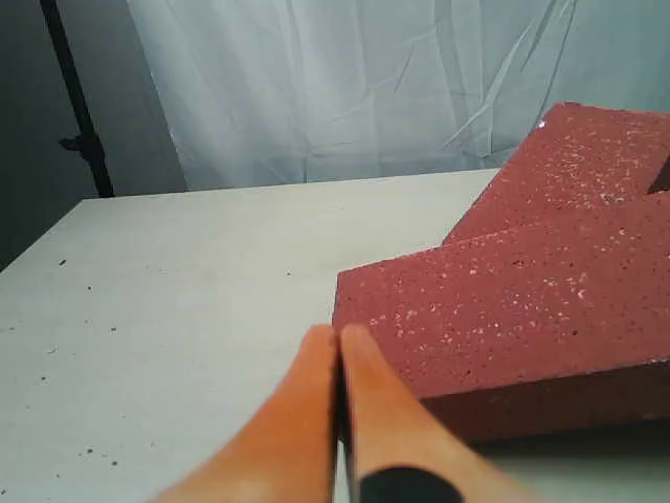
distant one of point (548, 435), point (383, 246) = point (383, 246)
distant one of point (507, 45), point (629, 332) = point (507, 45)
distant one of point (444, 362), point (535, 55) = point (535, 55)
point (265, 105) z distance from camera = 70.5cm
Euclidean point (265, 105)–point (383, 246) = 30.2cm
